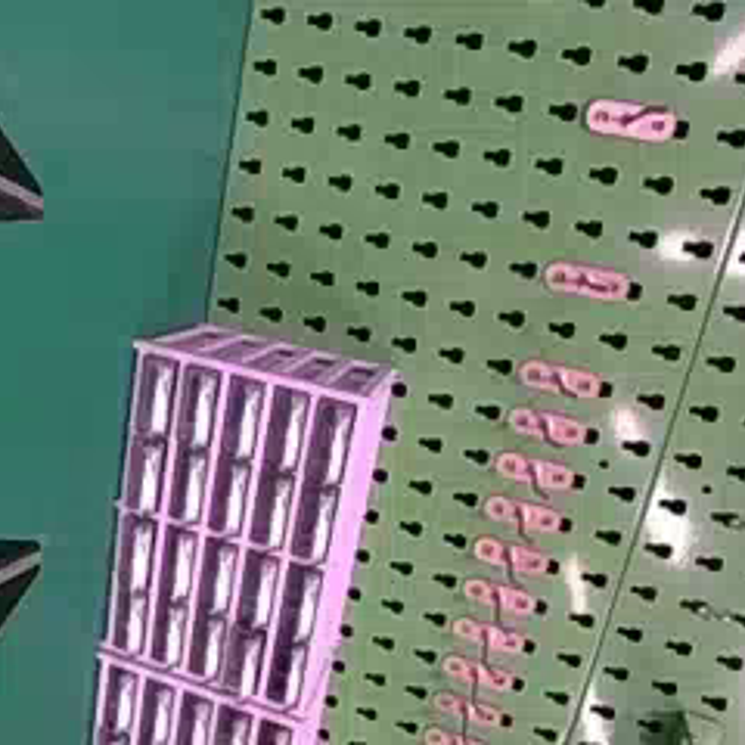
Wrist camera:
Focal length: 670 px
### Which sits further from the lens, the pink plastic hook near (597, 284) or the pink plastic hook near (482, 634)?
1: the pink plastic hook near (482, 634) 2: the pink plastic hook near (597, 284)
1: the pink plastic hook near (482, 634)

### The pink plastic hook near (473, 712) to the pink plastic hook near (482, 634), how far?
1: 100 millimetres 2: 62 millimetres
1: 100 millimetres

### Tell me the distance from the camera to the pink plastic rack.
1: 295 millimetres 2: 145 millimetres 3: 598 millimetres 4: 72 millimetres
3: 598 millimetres

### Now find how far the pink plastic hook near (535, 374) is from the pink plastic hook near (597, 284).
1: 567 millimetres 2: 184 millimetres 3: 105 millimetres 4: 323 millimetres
3: 105 millimetres

